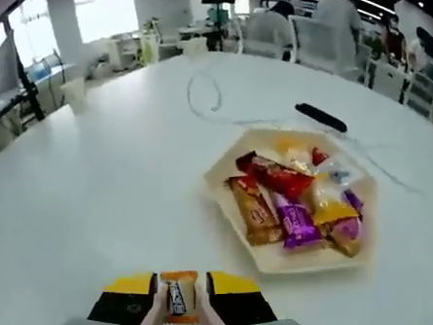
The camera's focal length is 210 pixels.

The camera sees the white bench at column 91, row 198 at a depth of 8.8 inches.
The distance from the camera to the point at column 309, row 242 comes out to 6.4 inches.
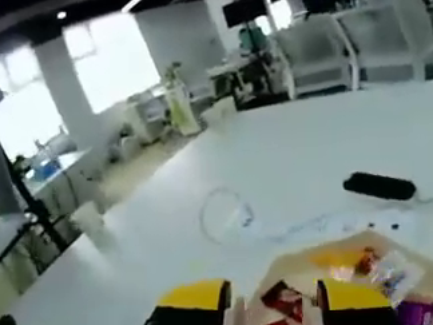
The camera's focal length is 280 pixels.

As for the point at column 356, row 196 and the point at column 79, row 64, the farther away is the point at column 79, row 64.
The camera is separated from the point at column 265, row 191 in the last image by 20.2 inches.
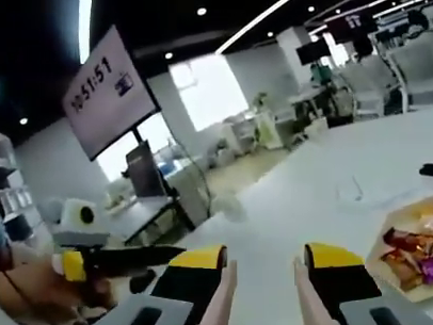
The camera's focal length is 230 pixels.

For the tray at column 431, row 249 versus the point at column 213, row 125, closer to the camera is the tray at column 431, row 249.
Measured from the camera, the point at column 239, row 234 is 23.6 inches away.
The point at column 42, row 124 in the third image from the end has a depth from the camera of 17.0 inches.
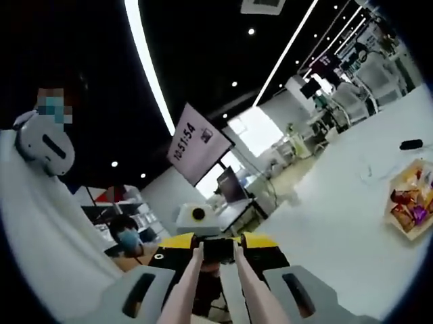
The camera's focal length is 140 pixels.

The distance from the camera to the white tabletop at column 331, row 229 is 11.0 inches.
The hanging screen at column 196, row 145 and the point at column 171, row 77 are 85.7 inches apart.
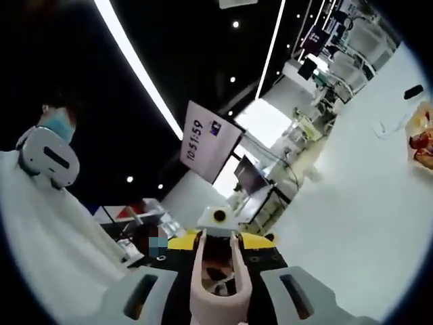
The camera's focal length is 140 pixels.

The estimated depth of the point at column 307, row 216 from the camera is 16.4 inches.
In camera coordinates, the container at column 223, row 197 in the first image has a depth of 7.8 inches.
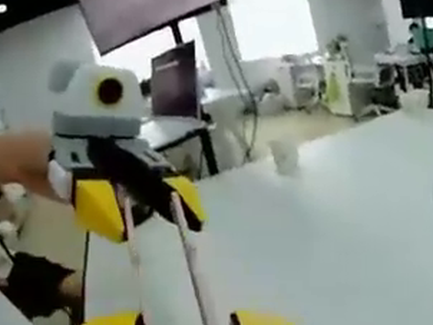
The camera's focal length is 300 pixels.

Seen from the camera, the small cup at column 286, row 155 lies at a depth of 26.5 inches.
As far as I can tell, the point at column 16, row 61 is 137.3 inches from the camera.
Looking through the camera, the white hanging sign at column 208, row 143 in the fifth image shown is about 33.6 inches away.
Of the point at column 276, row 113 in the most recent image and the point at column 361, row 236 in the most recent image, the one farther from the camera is the point at column 276, row 113 in the most recent image.
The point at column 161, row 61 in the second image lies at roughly 209.8 inches from the camera.
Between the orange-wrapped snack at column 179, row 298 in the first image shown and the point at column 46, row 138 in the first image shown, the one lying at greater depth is the point at column 46, row 138 in the first image shown.
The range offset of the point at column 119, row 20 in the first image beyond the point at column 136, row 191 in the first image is 134.6 inches.
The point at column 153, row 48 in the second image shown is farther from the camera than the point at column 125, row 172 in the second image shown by 47.6 inches.
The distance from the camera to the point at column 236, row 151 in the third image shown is 192.7 inches.
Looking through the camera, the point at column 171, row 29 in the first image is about 123.4 inches away.
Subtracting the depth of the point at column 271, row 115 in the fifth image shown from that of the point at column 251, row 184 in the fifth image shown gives -155.4 inches.
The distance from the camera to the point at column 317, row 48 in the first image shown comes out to 50.7 inches.
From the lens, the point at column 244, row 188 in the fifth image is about 42.5 inches away.
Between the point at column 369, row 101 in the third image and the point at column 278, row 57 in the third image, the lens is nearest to the point at column 369, row 101 in the third image.
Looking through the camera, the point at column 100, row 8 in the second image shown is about 174.8 inches away.
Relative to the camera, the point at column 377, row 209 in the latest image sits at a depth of 18.2 inches.
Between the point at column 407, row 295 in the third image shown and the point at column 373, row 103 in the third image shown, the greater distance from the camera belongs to the point at column 373, row 103 in the third image shown.
